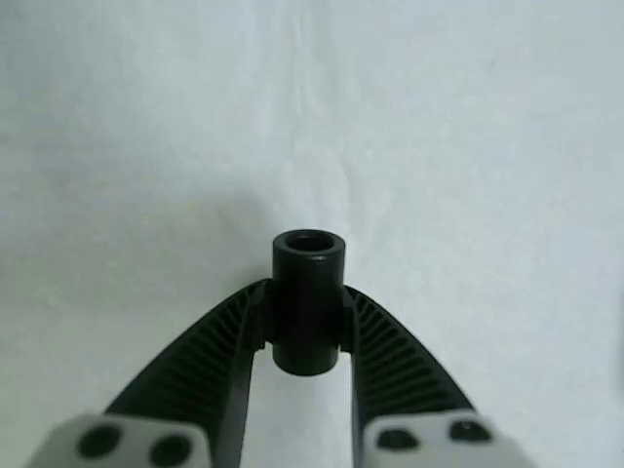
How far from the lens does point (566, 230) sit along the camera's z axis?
0.504ft

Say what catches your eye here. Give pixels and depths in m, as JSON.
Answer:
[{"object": "black sleeve", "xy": [309, 282], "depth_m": 0.121}]

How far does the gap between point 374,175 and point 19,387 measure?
5.69 inches

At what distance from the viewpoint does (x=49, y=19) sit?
14.0 centimetres

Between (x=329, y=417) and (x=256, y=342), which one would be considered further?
(x=329, y=417)

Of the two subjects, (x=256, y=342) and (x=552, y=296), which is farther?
(x=552, y=296)

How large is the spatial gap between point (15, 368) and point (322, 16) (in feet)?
0.521

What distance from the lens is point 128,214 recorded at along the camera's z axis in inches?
5.79

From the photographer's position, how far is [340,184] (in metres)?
0.148

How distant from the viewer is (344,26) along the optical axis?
143 mm

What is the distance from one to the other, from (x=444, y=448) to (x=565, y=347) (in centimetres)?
11.2

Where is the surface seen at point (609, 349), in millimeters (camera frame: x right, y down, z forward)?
(105, 42, 160)

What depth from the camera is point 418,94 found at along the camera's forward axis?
0.479 ft

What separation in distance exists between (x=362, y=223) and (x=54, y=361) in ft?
0.384

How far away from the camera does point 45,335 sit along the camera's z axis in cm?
15.2

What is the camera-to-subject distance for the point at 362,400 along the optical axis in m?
0.087

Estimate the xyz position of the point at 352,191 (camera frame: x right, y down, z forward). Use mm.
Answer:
(11, -15, 149)
